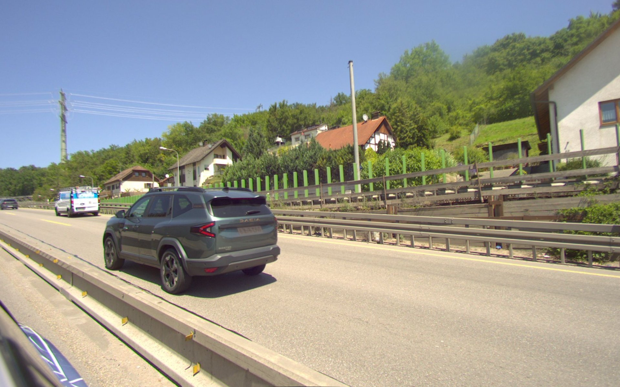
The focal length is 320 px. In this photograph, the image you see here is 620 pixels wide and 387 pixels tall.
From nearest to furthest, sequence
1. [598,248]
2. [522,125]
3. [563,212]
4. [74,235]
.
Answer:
[598,248] < [563,212] < [74,235] < [522,125]

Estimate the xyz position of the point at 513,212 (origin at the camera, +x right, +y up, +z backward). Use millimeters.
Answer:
(5524, -503, -8531)

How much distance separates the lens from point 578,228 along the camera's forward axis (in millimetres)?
7033

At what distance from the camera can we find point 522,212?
330 inches

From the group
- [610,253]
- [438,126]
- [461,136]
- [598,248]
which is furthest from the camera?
[438,126]

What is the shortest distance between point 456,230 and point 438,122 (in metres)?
47.3

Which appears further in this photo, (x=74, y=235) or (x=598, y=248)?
(x=74, y=235)

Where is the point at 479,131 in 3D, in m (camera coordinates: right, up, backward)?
(25.25, 8.63, -46.59)

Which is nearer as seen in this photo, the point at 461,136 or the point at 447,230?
the point at 447,230

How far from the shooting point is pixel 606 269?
21.5 feet

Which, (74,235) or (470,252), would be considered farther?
(74,235)

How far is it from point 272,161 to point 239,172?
406 centimetres

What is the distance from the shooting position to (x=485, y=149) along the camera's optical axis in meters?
32.3

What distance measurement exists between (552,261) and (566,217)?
3.85ft

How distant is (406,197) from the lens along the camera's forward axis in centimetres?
1103

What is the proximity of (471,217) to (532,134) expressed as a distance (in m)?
35.8

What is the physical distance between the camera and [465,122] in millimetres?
51317

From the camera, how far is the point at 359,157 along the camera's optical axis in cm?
2183

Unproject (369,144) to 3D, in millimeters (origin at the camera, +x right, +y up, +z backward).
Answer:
(7331, 5247, -36498)

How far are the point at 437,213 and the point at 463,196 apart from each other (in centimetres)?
88

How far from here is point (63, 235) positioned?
13447 millimetres

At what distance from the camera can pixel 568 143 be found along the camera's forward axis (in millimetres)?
17515

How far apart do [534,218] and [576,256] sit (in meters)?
1.17
